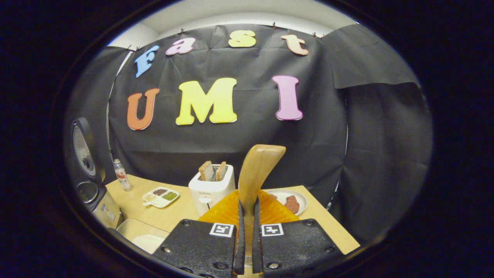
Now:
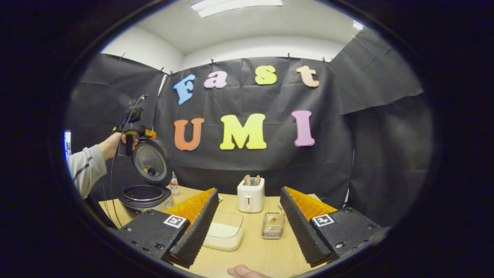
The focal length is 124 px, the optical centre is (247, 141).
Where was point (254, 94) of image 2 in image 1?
[224, 57]
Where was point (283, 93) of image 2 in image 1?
[263, 57]
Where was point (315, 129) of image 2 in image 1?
[303, 100]
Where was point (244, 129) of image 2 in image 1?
[208, 96]
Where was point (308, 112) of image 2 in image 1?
[295, 79]
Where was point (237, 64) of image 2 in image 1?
[210, 30]
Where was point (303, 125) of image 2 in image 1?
[288, 93]
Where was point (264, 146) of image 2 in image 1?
[233, 118]
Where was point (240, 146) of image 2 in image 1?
[201, 119]
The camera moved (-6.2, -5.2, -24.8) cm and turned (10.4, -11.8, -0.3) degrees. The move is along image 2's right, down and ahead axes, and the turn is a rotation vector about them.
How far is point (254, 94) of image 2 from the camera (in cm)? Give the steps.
Same point in image 1: (224, 57)
Lens distortion: too large to triangulate
Estimated depth ≈ 100.1 cm
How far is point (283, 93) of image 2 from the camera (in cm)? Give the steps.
Same point in image 1: (263, 57)
Lens distortion: too large to triangulate
Estimated depth ≈ 96.4 cm
